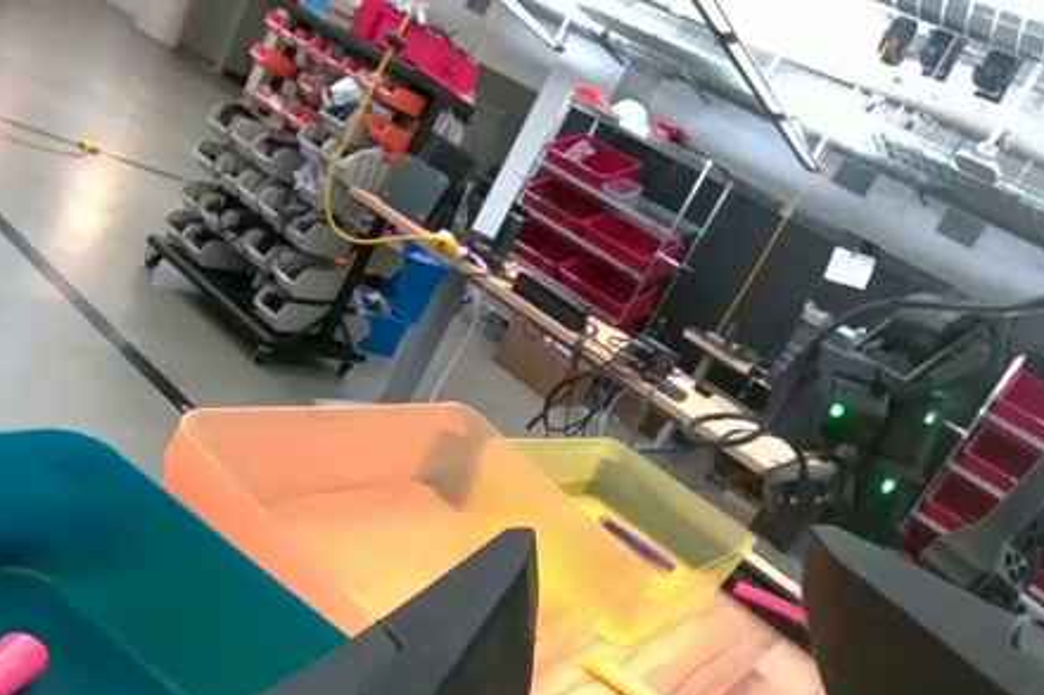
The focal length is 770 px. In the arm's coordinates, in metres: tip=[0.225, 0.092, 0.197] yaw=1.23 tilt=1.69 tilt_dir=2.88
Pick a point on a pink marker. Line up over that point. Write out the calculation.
Pink marker: at (13, 662)
Where the gripper would land: below the image
Gap right in the image ≈ -0.138 m
Gap up in the image ≈ 0.138 m
Image right, in the arm's axes = (cos(yaw), sin(yaw)) = (cos(1.23), sin(1.23)) = (0.334, 0.942)
Image up, in the arm's axes = (-sin(yaw), cos(yaw)) = (-0.942, 0.334)
Move = gap right · image right + gap up · image up = -0.138 · (0.334, 0.942) + 0.138 · (-0.942, 0.334) = (-0.176, -0.084) m
Goal = tip + move = (0.225, 0.092) + (-0.176, -0.084) = (0.049, 0.008) m
Length of the move = √((-0.176)² + (-0.084)²) = 0.195 m
Lined up before the move (within 0.02 m)? 0.195 ≥ 0.02, so no
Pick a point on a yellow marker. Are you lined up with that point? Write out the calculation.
Yellow marker: at (629, 686)
Where the gripper would land: below the image
Gap right in the image ≈ 0.120 m
Gap up in the image ≈ 0.351 m
Image right, in the arm's axes = (cos(yaw), sin(yaw)) = (cos(1.23), sin(1.23)) = (0.334, 0.942)
Image up, in the arm's axes = (-sin(yaw), cos(yaw)) = (-0.942, 0.334)
Move = gap right · image right + gap up · image up = 0.120 · (0.334, 0.942) + 0.351 · (-0.942, 0.334) = (-0.291, 0.230) m
Goal = tip + move = (0.225, 0.092) + (-0.291, 0.230) = (-0.066, 0.322) m
Length of the move = √((-0.291)² + 0.230²) = 0.371 m
Lined up (within 0.02 m)? 0.371 ≥ 0.02, so no
